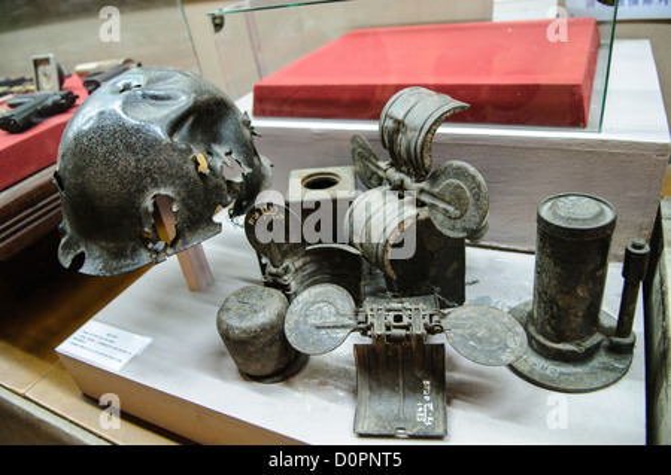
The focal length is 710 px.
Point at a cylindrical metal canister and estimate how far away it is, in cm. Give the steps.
Pixel: (571, 265)
Endpoints: (561, 341), (580, 194)
Apparent size = √((580 − 561)² + (341 − 194)²) = 148 px
True size ≈ 14.1 cm
Distance = focal length × true size / apparent size = 710 × 14.1 / 148 = 67.6 cm
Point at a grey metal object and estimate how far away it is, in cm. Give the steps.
Pixel: (401, 353)
Endpoints: (285, 332), (515, 359)
Apparent size = √((515 − 285)² + (359 − 332)²) = 232 px
True size ≈ 23.0 cm
Distance = focal length × true size / apparent size = 710 × 23.0 / 232 = 70.4 cm
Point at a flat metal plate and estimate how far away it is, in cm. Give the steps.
Pixel: (400, 390)
Endpoints: (382, 346), (419, 437)
Apparent size = √((419 − 382)² + (437 − 346)²) = 98 px
True size ≈ 9.9 cm
Distance = focal length × true size / apparent size = 710 × 9.9 / 98 = 71.7 cm
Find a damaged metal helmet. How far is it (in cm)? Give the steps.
Pixel: (151, 166)
Endpoints: (58, 249), (231, 101)
Apparent size = √((231 − 58)² + (249 − 101)²) = 228 px
True size ≈ 23.4 cm
Distance = focal length × true size / apparent size = 710 × 23.4 / 228 = 72.9 cm
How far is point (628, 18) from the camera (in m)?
1.027
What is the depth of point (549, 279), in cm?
69.6
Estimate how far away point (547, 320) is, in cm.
71.9
